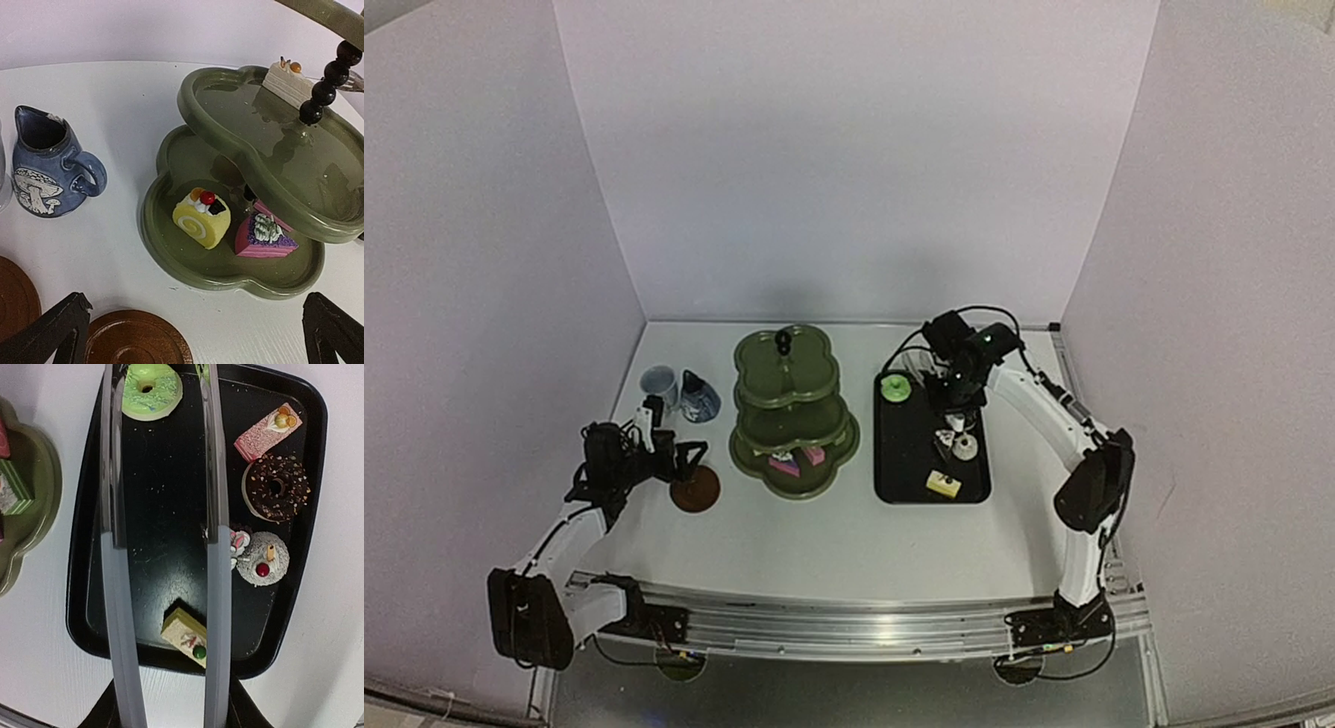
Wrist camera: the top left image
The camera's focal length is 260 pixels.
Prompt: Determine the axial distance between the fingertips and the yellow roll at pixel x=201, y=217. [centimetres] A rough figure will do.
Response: Approx. 15 cm.

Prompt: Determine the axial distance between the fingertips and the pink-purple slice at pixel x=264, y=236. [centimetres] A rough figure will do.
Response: Approx. 16 cm.

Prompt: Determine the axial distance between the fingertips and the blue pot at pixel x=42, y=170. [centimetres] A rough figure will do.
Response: Approx. 13 cm.

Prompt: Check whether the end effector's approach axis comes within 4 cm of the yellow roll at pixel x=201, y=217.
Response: no

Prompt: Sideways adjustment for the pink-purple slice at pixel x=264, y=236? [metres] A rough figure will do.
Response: Roughly 0.07 m right for the pink-purple slice at pixel x=264, y=236.

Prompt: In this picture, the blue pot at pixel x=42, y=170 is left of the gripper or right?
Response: I'm going with left.

